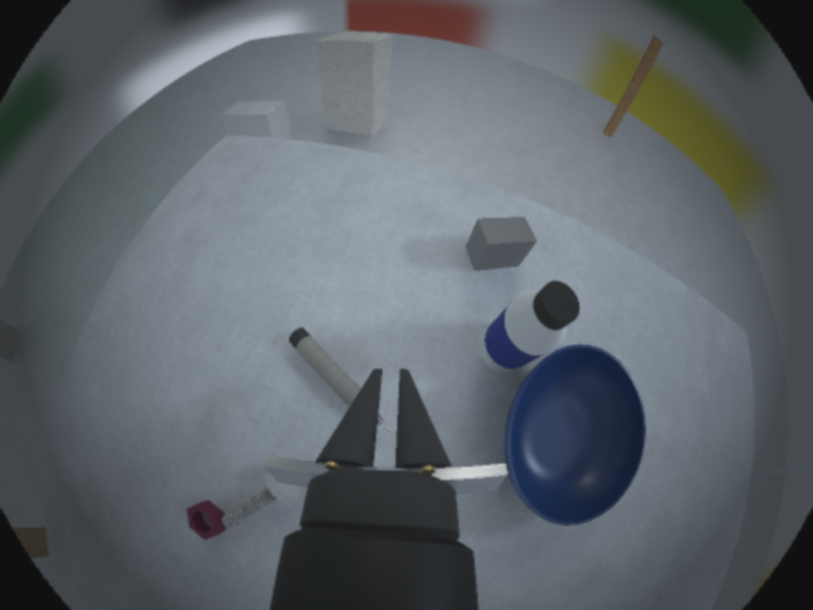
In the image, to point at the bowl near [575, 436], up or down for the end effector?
The gripper should go down.
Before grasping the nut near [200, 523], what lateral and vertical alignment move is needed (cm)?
17.3 cm to the left and 13.3 cm down should do it.
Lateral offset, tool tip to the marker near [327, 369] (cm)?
That's 5.4 cm to the left.
